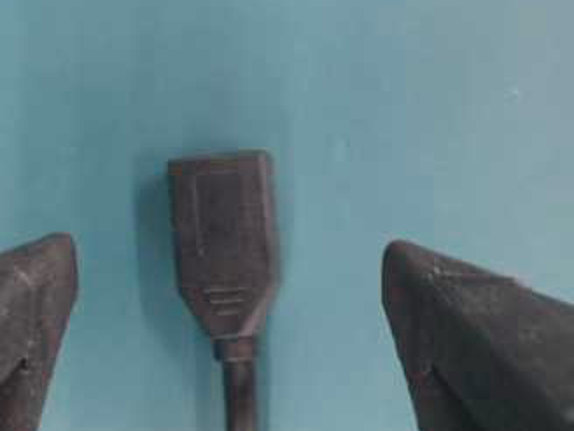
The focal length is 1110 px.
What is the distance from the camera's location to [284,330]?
19.9 cm

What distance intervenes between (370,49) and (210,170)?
0.036 m

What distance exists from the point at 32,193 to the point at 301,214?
4.8 centimetres

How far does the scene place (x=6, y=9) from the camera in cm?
19.6

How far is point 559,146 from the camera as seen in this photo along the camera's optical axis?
200 millimetres

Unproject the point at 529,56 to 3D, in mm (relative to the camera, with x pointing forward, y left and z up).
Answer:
(199, -42, 28)

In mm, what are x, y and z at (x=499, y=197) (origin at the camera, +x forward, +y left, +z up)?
(199, -37, 3)

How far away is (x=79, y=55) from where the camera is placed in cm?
19.7

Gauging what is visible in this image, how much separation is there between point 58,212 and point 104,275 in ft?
0.046

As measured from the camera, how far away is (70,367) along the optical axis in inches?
7.81

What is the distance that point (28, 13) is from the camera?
19.6 centimetres

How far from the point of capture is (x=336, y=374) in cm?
19.9

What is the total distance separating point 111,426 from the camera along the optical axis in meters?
0.199

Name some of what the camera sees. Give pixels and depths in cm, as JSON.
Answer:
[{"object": "all-dark socket", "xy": [224, 232], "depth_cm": 18.6}]
